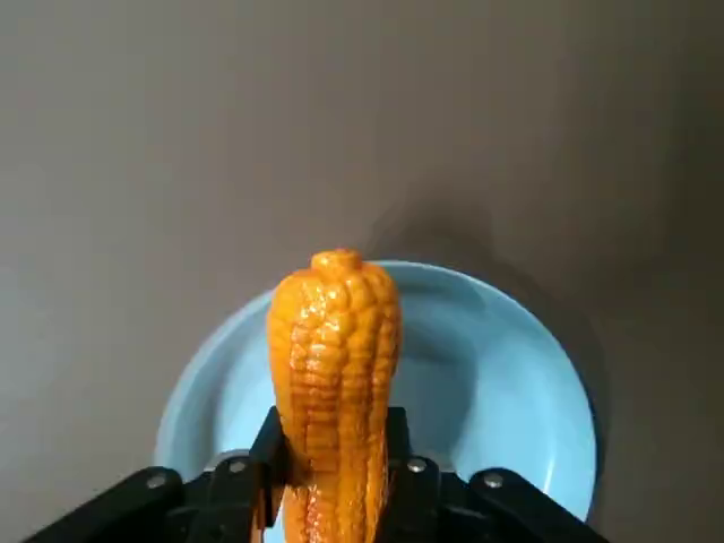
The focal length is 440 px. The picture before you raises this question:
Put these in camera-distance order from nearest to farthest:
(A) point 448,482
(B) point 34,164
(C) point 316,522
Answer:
(A) point 448,482 → (C) point 316,522 → (B) point 34,164

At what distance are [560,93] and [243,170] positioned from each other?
139mm

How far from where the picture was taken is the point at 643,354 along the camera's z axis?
20.3cm

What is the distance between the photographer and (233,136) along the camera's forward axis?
0.179 meters

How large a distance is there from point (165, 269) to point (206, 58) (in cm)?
8.8

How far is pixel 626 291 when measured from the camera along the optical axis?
0.654ft

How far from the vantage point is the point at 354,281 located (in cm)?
12.8

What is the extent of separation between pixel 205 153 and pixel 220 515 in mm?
141

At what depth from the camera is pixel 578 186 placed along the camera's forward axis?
19.2 centimetres

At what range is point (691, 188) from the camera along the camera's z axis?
19.6cm

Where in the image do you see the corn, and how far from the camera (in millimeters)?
(333, 339), 123 millimeters

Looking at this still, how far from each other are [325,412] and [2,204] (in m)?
0.158

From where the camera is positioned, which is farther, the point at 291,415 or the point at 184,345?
the point at 184,345

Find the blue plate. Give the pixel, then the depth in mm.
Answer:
(508,397), 198 mm

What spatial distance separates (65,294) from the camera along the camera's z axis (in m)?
0.181

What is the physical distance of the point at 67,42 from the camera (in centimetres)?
17.0

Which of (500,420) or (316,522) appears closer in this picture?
(316,522)

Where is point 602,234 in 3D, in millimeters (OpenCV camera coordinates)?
(107, -17, 196)

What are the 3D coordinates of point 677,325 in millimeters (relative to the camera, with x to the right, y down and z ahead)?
(147, 24, 203)
